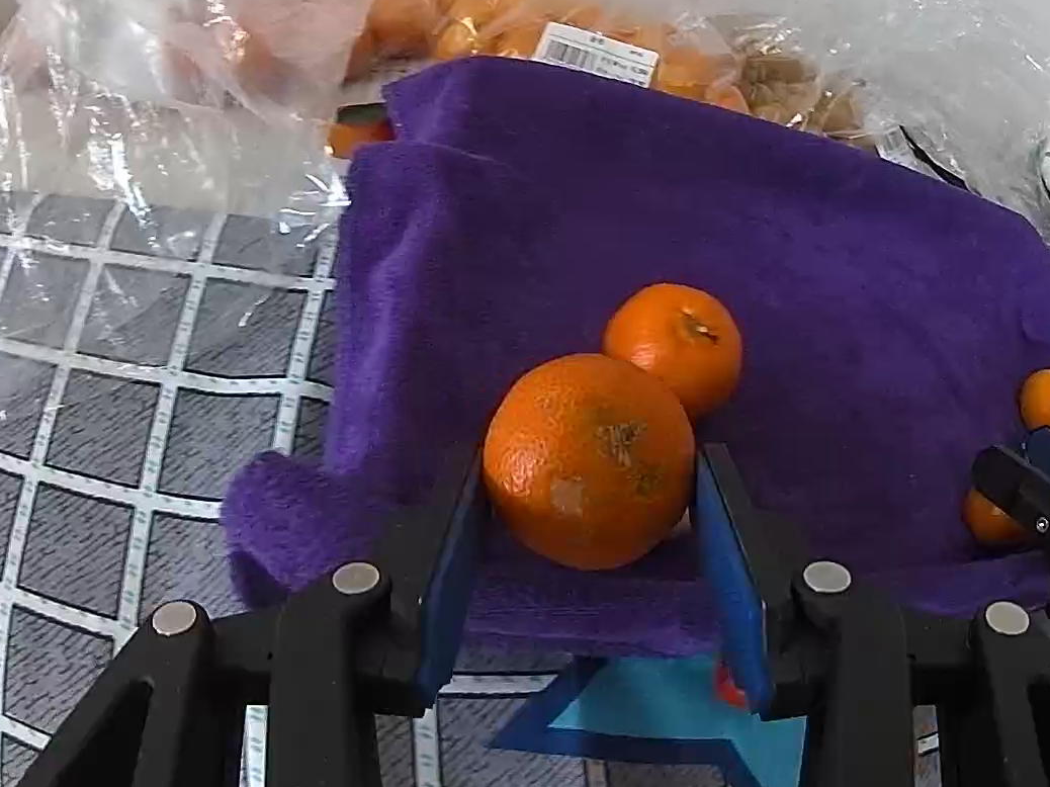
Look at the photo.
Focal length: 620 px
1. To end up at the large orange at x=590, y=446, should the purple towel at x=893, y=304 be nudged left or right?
left
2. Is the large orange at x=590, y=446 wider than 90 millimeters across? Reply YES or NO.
NO
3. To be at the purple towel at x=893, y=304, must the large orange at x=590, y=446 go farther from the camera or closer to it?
farther
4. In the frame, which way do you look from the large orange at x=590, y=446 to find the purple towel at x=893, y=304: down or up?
up
